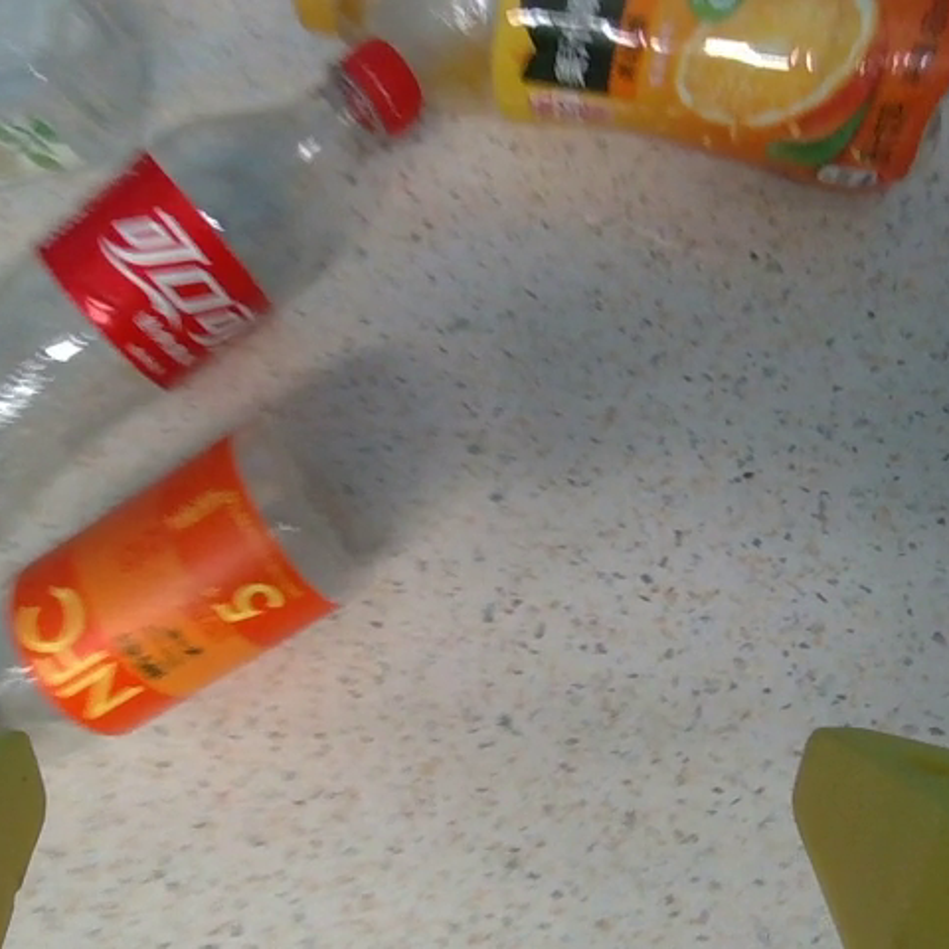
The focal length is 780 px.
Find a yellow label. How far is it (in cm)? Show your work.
Location: (817, 89)
Edges: (495, 93), (946, 93)
Apparent size = 946 - 495 = 451 px
Physical size ≈ 12.1 cm
Depth = focal length * physical size / apparent size = 780 * 12.1 / 451 = 20.9 cm
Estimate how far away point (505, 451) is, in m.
0.247
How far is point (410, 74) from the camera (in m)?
0.243
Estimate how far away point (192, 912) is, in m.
0.230
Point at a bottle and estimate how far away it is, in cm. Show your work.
Location: (224, 222)
Edges: (46, 243), (162, 388)
Apparent size = sqrt((162 - 46)^2 + (388 - 243)^2) = 186 px
Physical size ≈ 5.3 cm
Depth = focal length * physical size / apparent size = 780 * 5.3 / 186 = 22.2 cm
